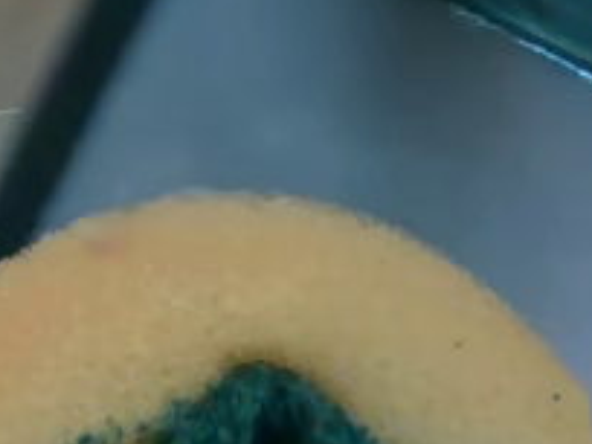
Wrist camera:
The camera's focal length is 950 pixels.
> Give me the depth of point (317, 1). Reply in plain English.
The scene depth at point (317, 1) is 259 mm.
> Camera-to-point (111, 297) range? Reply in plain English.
The z-distance from the camera to point (111, 297) is 80 mm.
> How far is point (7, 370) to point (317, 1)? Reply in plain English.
The estimated distance from point (317, 1) to point (7, 370) is 198 mm.
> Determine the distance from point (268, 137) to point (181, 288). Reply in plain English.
The estimated distance from point (181, 288) to point (268, 137) is 183 mm.
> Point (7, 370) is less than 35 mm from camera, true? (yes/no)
No.
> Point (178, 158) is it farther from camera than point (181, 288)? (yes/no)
Yes.
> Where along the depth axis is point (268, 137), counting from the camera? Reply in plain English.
Point (268, 137) appears at a camera distance of 261 mm.
